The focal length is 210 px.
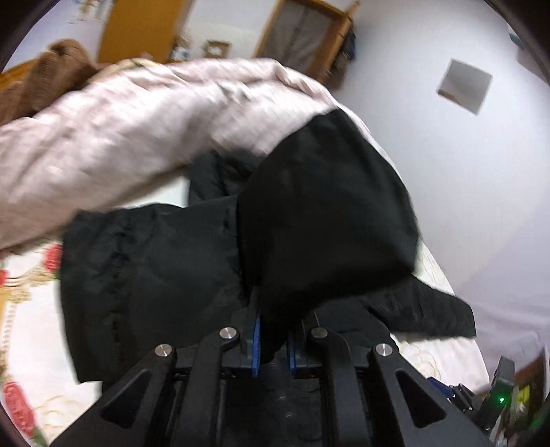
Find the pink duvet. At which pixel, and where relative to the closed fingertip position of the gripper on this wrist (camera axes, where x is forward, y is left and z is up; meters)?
(120, 131), offset (0.132, 0.262, 0.217)

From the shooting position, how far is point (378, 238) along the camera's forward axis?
0.055 meters

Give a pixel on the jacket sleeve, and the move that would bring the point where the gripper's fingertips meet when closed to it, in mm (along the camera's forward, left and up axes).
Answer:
(320, 220), offset (-58, -17, 40)

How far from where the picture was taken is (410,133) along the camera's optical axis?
1.209 m

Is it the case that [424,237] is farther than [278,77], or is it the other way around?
[424,237]

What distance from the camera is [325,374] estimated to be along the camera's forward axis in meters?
0.057

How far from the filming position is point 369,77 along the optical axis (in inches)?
60.06

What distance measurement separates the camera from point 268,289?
0.087 meters

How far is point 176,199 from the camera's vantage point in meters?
0.410

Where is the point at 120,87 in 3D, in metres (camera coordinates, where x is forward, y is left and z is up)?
(0.270, 0.315, 0.309)

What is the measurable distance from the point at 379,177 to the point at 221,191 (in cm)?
31.8

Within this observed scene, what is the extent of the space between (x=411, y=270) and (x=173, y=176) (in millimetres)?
516

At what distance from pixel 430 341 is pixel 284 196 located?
0.518 metres

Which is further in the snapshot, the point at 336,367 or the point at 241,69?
the point at 241,69

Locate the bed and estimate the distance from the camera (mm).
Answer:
(430, 358), 313 mm

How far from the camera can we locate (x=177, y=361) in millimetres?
62

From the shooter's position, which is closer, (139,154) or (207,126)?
(139,154)

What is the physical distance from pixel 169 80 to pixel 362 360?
0.606m

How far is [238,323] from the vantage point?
8.3cm

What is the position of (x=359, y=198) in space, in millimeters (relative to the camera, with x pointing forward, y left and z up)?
(63, -28, 12)
